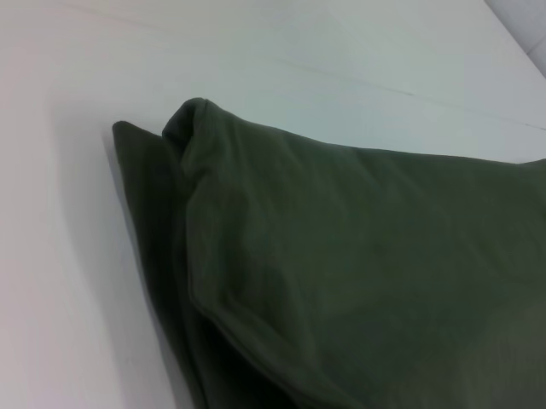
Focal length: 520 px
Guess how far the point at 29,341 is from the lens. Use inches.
7.7
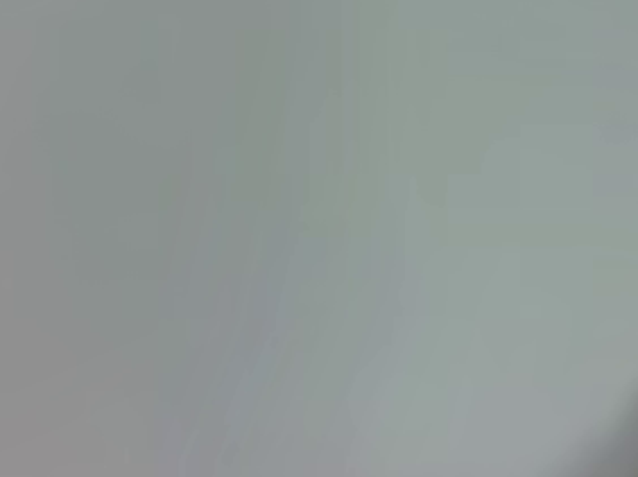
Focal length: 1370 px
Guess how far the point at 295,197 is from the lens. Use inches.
13.2
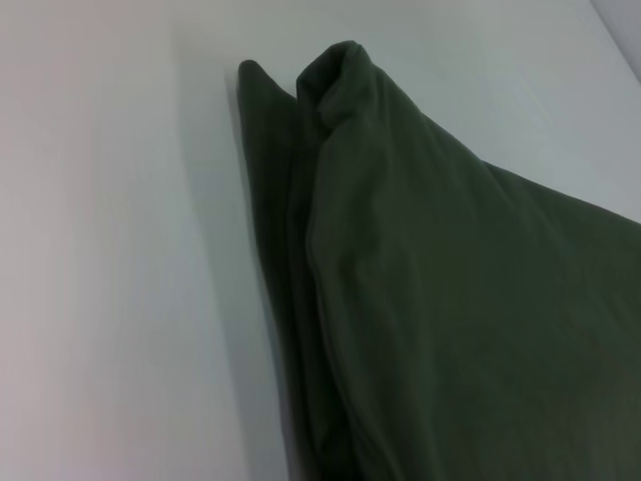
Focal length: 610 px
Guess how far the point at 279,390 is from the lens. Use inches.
8.2
